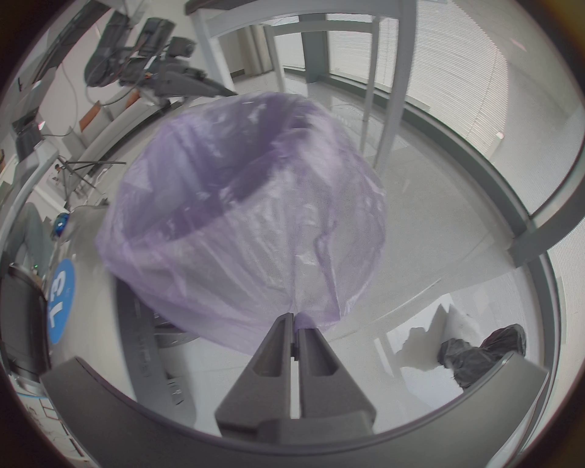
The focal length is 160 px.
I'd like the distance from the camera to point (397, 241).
About 0.282 metres.
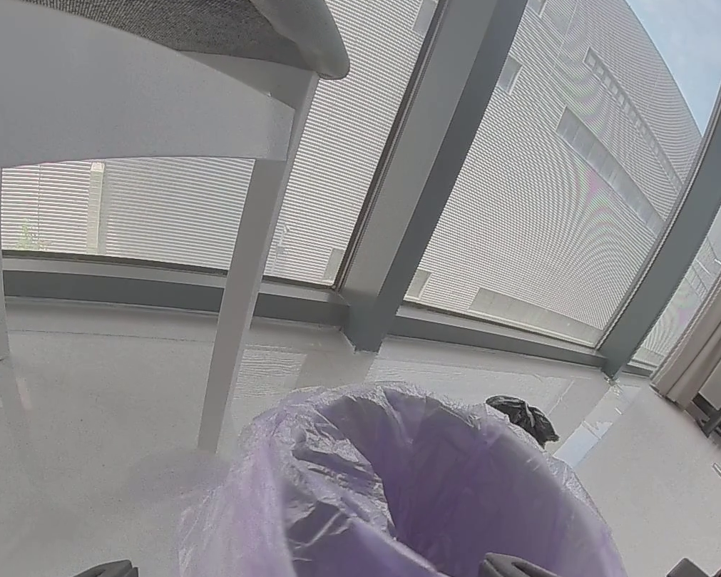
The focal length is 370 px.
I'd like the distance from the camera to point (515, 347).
About 1.151 metres.
